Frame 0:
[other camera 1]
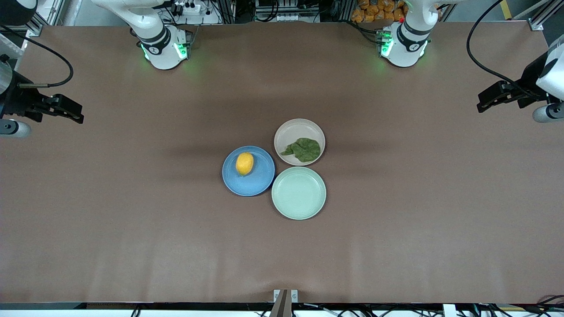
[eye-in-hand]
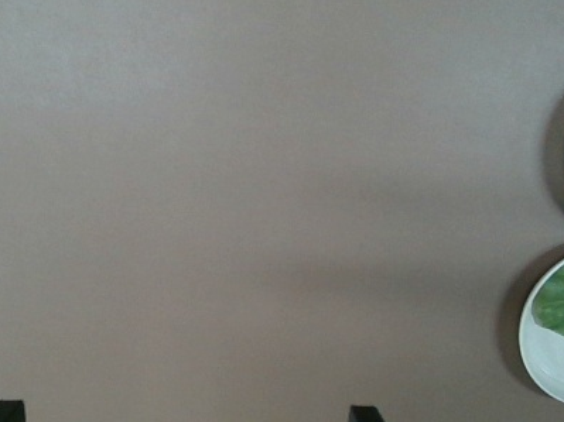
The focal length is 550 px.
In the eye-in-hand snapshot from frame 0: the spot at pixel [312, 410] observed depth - 26 inches
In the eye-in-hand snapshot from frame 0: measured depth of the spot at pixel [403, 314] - 26 inches
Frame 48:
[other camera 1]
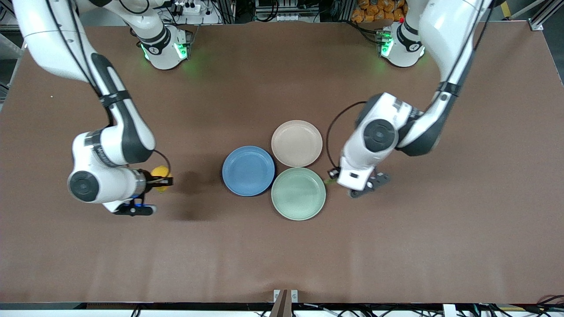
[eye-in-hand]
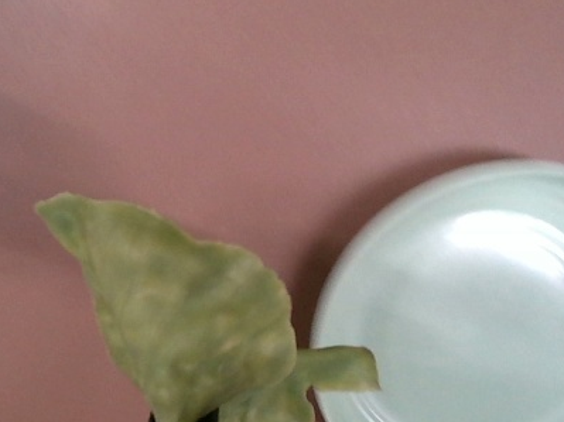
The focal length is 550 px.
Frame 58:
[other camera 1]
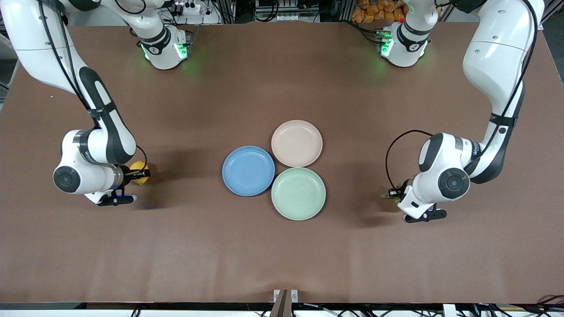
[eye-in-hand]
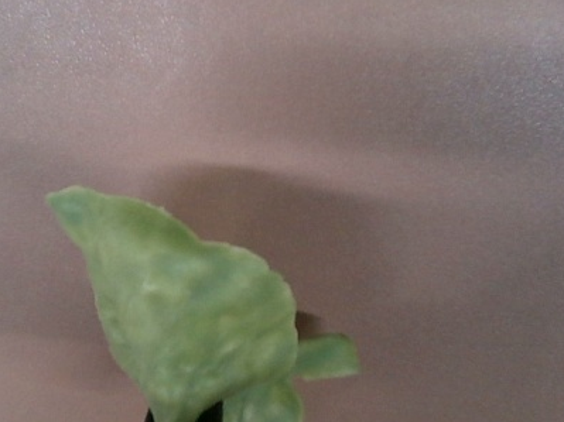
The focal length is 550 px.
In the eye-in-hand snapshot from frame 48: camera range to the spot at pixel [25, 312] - 12 inches
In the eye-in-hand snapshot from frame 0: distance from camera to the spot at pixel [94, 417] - 25 inches
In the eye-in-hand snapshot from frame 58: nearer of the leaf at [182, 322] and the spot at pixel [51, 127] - The leaf at [182, 322]
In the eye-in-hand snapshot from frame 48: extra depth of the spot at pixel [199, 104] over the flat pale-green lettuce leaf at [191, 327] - 6 inches
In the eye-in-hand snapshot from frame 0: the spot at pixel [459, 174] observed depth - 25 inches
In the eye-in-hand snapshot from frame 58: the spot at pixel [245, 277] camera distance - 6 inches
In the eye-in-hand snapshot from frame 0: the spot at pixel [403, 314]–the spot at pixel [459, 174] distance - 7 inches
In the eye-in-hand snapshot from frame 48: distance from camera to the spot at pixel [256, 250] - 12 inches
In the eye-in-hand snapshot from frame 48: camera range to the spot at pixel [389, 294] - 12 inches
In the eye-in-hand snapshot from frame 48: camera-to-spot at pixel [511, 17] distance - 11 inches
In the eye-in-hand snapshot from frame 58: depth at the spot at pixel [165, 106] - 7 inches
